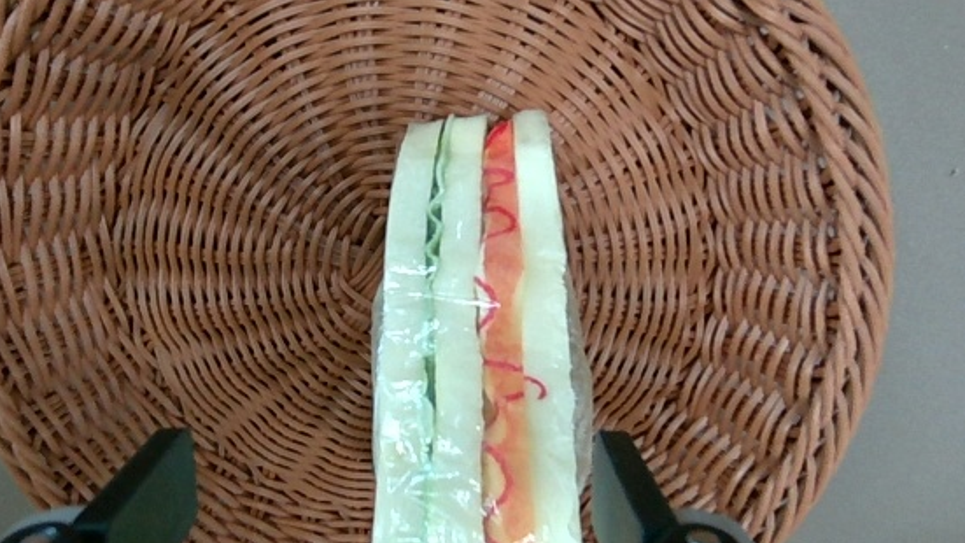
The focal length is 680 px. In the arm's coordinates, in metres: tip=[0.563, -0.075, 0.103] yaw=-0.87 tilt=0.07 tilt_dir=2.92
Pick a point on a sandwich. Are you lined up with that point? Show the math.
Sandwich: at (471, 387)
Spot straight below the gripper: (401, 429)
Gap right in the picture ≈ 0.017 m
Gap up in the picture ≈ 0.008 m
Picture right, in the arm's axes = (cos(yaw), sin(yaw)) = (cos(-0.87), sin(-0.87)) = (0.645, -0.764)
Picture up, in the arm's axes = (-sin(yaw), cos(yaw)) = (0.764, 0.645)
Move = gap right × picture right + gap up × picture up = 0.017 × (0.645, -0.764) + 0.008 × (0.764, 0.645) = (0.017, -0.008) m
Goal = tip + move = (0.563, -0.075) + (0.017, -0.008) = (0.580, -0.083) m
Length of the move = √(0.017² + (-0.008)²) = 0.019 m
Lined up (within 0.02 m)? 0.019 < 0.02, so yes
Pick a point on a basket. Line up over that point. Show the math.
Basket: at (147, 144)
Spot straight below the gripper: (401, 429)
Gap right in the picture ≈ -0.101 m
Gap up in the picture ≈ 0.064 m
Picture right, in the arm's axes = (cos(yaw), sin(yaw)) = (cos(-0.87), sin(-0.87)) = (0.645, -0.764)
Picture up, in the arm's axes = (-sin(yaw), cos(yaw)) = (0.764, 0.645)
Move = gap right × picture right + gap up × picture up = -0.101 × (0.645, -0.764) + 0.064 × (0.764, 0.645) = (-0.016, 0.118) m
Goal = tip + move = (0.563, -0.075) + (-0.016, 0.118) = (0.547, 0.043) m
Length of the move = √((-0.016)² + 0.118²) = 0.119 m
Lined up before the move (within 0.02 m)? 0.119 ≥ 0.02, so no
